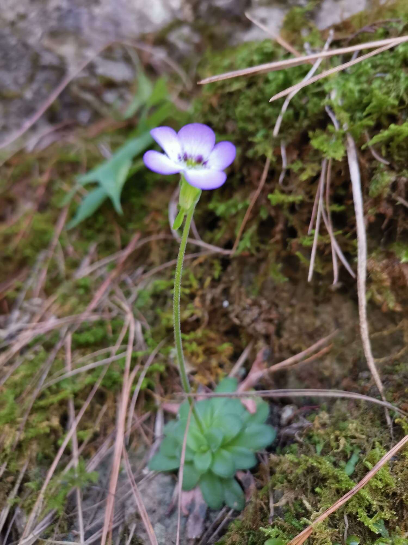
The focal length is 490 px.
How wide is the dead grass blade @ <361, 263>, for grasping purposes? Approx. 3 millimetres
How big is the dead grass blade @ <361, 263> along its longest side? Approx. 83 millimetres
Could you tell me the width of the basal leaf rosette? Approx. 33 millimetres
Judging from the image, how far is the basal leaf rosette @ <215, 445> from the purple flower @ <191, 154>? Approx. 80 millimetres
